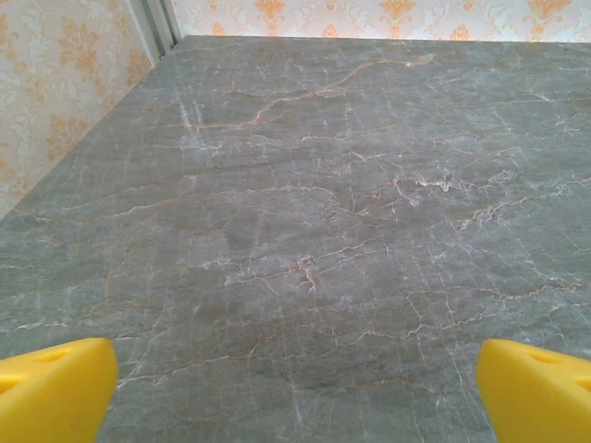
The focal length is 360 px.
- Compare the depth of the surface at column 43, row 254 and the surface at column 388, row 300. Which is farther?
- the surface at column 43, row 254
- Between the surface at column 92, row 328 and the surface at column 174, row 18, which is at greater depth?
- the surface at column 174, row 18
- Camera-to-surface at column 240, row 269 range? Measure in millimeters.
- approx. 210 mm
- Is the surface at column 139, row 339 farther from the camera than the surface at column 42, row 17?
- no
